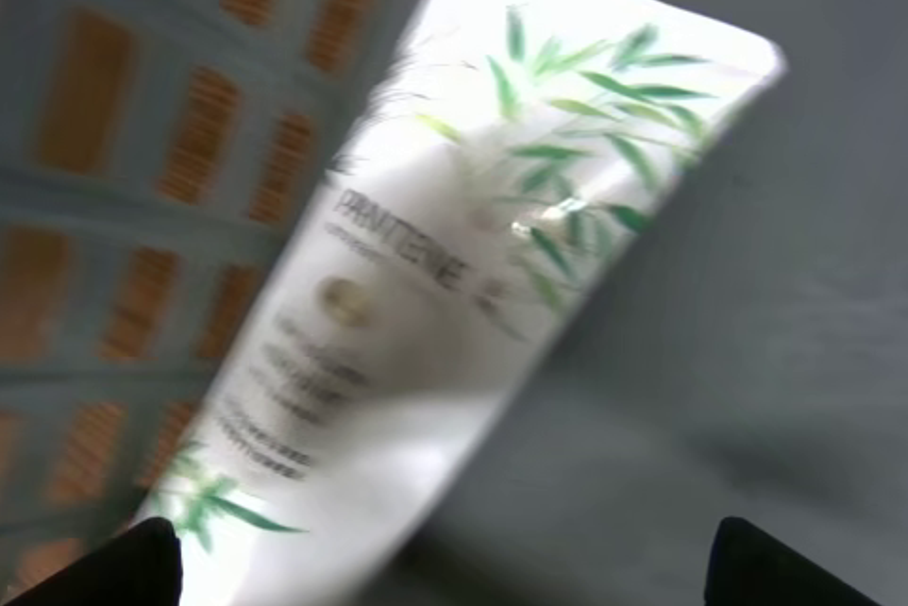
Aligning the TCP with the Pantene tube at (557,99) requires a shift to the right.
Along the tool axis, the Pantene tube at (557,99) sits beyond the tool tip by 55 mm.
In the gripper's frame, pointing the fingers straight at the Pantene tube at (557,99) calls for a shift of 25 mm to the right and 61 mm up.
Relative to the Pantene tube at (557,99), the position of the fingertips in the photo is lower.
